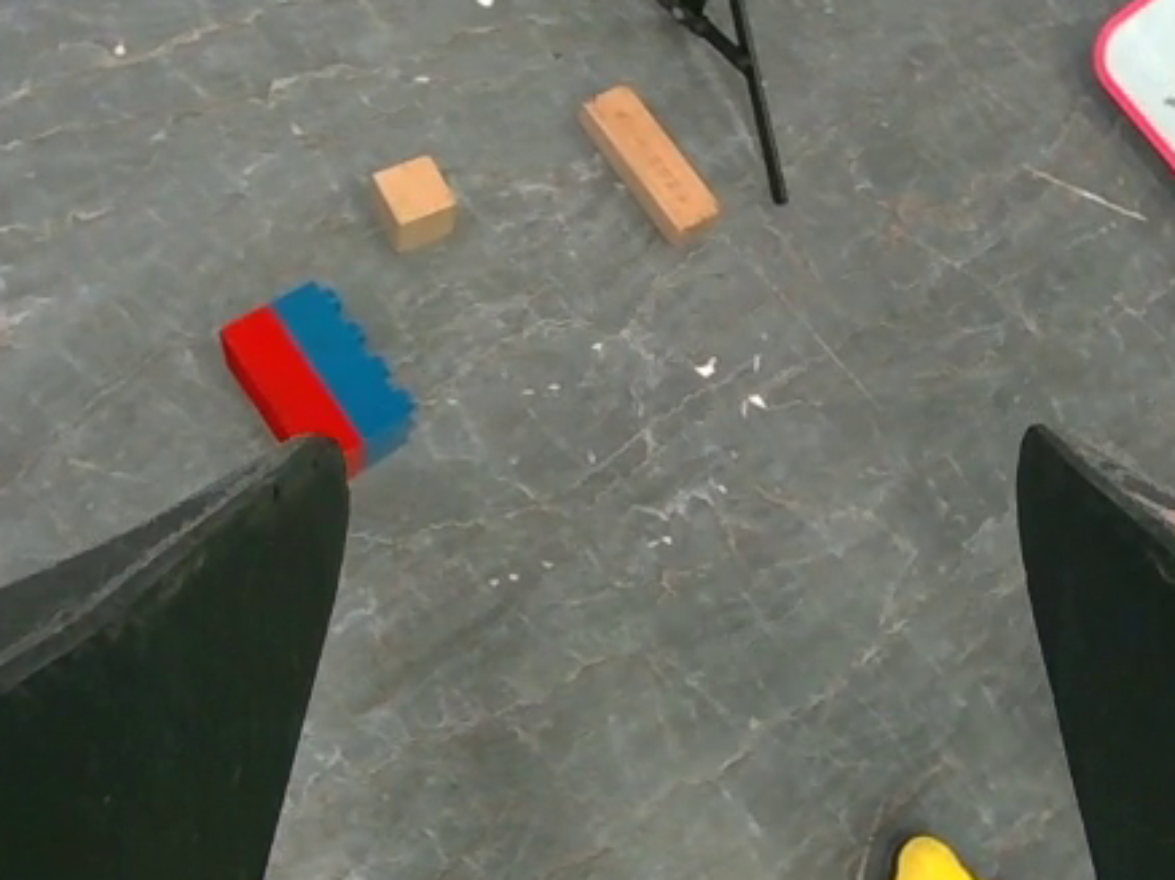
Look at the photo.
Sorting the small wooden cube at [409, 186] and the red-and-blue brick at [315, 376] by pixel row counted from the top, largest first, which ends up first in the list: the red-and-blue brick at [315, 376] or the small wooden cube at [409, 186]?
=> the red-and-blue brick
Rotating the image by a full turn, which half holds the red-and-blue brick at [315, 376], left or right?
=> left
Is the right half of the image free of the small wooden cube at [409, 186]?
=> yes
